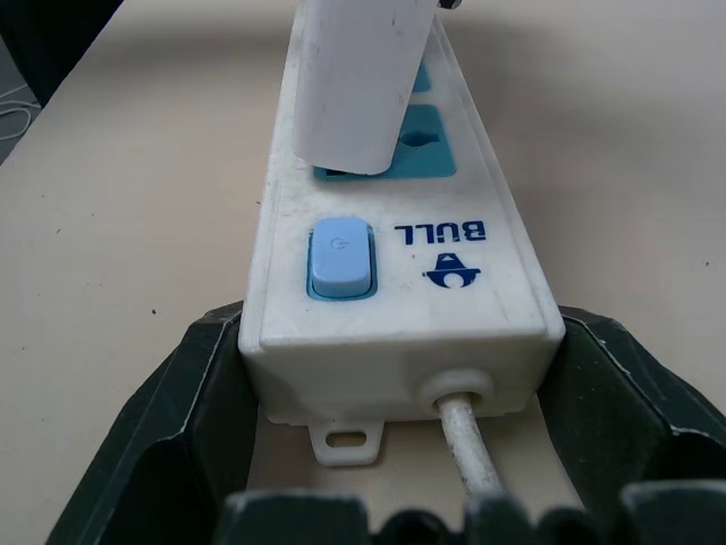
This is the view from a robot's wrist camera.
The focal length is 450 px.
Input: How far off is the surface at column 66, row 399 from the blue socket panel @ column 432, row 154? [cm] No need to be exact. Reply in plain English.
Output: The straight-line distance between the blue socket panel @ column 432, row 154 and the surface at column 66, row 399 is 10 centimetres.
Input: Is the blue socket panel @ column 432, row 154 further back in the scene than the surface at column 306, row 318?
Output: Yes.
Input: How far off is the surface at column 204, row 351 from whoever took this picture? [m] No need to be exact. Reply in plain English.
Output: The camera sees the surface at column 204, row 351 at a depth of 0.07 metres.
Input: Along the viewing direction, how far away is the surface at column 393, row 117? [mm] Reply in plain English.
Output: In this image, the depth of the surface at column 393, row 117 is roughly 90 millimetres.
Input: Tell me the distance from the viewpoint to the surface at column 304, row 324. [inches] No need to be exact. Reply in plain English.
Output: The surface at column 304, row 324 has a depth from the camera of 3 inches.
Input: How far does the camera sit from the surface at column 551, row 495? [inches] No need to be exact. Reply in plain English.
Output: From where the picture was taken, the surface at column 551, row 495 is about 3 inches away.
